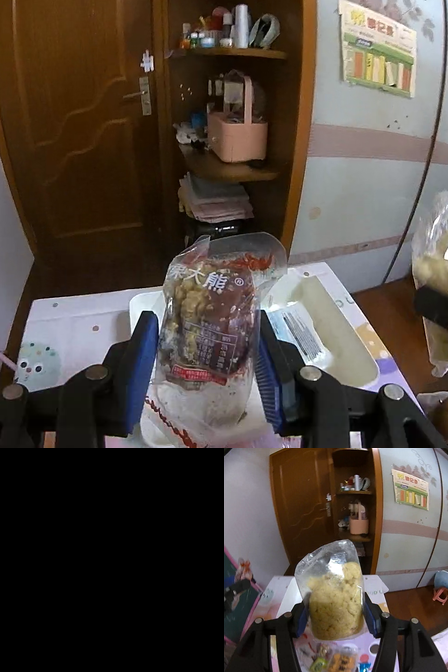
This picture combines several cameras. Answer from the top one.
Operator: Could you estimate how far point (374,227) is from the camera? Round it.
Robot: 1.21 metres
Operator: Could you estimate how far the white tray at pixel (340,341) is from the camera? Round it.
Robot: 0.40 metres
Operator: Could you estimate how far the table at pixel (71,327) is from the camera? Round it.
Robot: 0.45 metres
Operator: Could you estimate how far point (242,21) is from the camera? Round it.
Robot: 0.79 metres
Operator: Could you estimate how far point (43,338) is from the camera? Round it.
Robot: 0.42 metres
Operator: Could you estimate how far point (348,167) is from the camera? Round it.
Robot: 0.99 metres
